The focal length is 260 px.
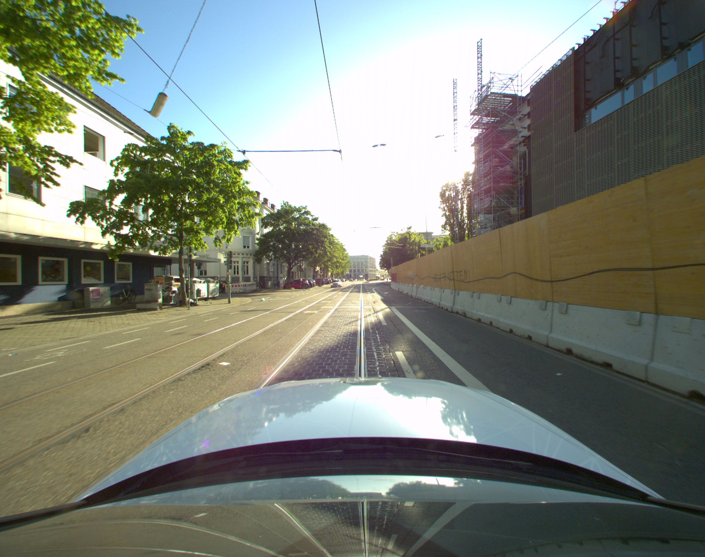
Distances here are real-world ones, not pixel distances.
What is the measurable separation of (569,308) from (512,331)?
6.58 ft

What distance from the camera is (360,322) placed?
8.99 m

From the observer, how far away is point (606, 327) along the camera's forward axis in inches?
181

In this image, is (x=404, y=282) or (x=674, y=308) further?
(x=404, y=282)

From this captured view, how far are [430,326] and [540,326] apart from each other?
280 centimetres

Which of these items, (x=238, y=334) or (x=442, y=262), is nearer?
(x=238, y=334)

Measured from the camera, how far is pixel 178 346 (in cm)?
601

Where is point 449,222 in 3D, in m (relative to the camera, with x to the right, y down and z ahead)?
(17.47, -10.28, 50.09)

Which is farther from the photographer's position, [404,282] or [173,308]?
[404,282]

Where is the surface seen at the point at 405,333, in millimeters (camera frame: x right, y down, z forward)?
(1293, 1517, 7115)

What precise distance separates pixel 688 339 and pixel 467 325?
4891mm

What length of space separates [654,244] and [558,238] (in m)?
1.82

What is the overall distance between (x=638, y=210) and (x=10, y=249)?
67.1 ft

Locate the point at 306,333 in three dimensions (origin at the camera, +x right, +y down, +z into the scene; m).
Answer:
(-1.39, 1.52, 7.15)

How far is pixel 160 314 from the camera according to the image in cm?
1228

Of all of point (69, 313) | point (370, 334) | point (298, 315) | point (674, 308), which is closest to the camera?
point (674, 308)

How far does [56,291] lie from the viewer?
13.0 meters

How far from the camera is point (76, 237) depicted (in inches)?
548

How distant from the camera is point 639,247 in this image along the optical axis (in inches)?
159

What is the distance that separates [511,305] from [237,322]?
8.78 m

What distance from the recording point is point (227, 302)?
17855 mm

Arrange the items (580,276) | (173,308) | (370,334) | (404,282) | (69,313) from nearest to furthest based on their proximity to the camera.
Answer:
(580,276) → (370,334) → (69,313) → (173,308) → (404,282)

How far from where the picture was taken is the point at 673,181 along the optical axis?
3553 millimetres
